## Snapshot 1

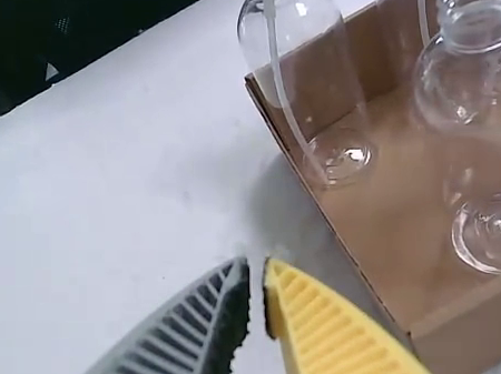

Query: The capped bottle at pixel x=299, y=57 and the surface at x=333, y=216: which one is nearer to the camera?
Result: capped bottle at pixel x=299, y=57
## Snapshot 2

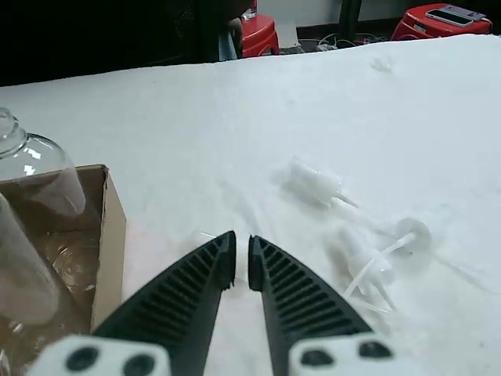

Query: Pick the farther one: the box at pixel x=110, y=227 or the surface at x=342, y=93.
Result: surface at x=342, y=93
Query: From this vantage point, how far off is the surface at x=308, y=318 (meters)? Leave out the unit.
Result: 0.090
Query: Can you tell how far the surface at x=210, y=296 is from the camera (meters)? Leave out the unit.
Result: 0.108
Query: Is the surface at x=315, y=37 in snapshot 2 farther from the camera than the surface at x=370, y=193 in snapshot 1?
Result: Yes.
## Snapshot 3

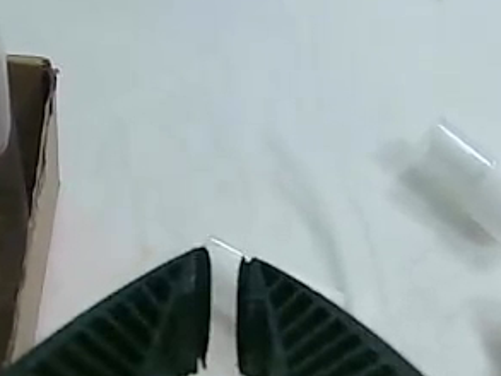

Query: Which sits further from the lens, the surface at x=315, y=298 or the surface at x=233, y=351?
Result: surface at x=233, y=351
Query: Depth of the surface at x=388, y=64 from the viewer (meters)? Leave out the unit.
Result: 0.309
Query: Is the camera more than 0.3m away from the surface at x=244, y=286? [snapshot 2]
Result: No.
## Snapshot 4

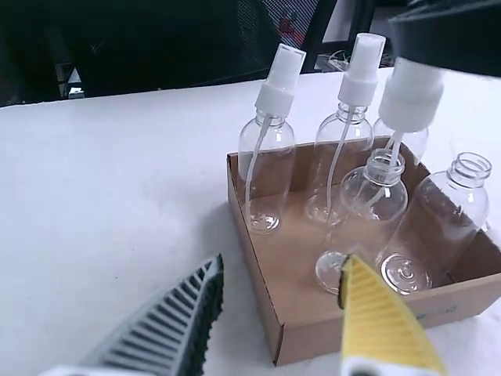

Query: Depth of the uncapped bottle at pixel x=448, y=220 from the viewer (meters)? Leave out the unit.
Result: 0.215
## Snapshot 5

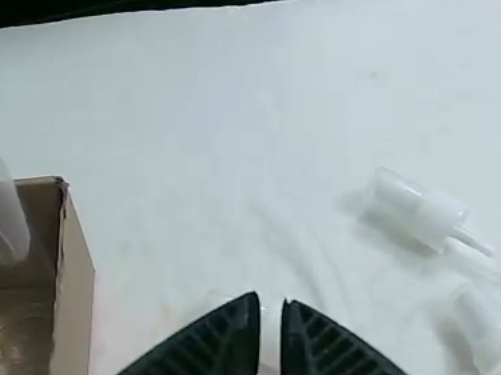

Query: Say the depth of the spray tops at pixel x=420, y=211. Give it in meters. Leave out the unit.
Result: 0.243
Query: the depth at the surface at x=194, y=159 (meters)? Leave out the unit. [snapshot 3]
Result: 0.264
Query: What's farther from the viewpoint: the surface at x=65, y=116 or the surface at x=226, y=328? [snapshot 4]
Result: surface at x=65, y=116
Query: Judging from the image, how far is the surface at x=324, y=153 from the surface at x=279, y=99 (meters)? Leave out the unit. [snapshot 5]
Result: 0.051
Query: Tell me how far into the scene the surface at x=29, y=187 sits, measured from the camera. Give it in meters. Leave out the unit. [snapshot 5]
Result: 0.214
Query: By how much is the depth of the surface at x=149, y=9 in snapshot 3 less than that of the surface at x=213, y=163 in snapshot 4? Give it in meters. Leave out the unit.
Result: 0.071
